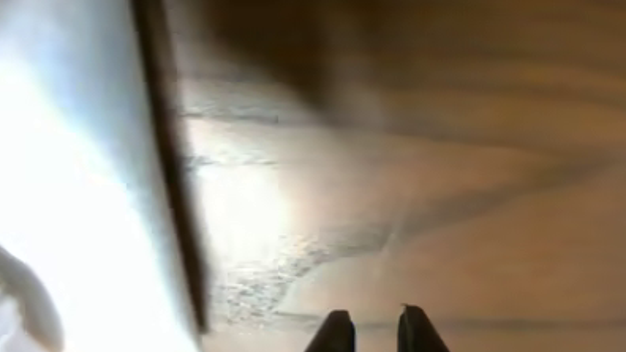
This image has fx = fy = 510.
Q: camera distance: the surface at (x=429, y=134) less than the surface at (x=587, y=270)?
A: yes
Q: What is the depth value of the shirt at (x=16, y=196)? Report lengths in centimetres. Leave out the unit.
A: 12.3
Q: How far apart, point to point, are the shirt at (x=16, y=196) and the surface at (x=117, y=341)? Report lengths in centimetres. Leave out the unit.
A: 4.9
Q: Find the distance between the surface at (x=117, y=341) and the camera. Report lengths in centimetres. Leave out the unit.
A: 14.8
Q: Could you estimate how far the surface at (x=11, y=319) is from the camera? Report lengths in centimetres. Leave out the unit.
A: 14.1
